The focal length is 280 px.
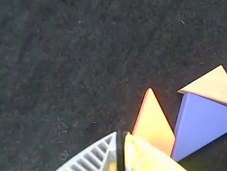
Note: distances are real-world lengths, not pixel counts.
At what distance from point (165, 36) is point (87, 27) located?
0.171 ft

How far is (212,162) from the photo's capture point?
0.173m

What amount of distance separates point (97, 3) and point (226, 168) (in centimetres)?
13.5

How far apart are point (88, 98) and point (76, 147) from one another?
3.0 centimetres

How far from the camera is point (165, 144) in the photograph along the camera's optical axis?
165mm

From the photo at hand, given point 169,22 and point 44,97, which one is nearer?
point 44,97

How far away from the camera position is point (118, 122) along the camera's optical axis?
170 millimetres

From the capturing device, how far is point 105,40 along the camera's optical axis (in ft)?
0.597

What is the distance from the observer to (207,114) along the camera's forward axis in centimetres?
17.2

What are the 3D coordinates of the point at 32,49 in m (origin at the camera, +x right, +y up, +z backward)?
(-0.048, 0.022, -0.174)

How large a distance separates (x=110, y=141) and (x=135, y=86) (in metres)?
0.056

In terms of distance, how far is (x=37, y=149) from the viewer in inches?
6.30

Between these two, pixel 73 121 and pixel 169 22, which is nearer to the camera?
pixel 73 121

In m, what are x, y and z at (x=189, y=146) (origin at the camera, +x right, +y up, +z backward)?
(0.046, -0.037, -0.166)

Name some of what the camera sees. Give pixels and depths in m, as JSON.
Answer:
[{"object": "orange triangle", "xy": [153, 123], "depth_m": 0.167}, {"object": "tan triangle", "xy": [215, 89], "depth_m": 0.177}, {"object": "blue-violet triangle", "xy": [204, 124], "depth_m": 0.171}]

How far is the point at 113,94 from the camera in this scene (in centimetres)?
17.4

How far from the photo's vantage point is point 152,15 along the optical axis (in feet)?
0.627
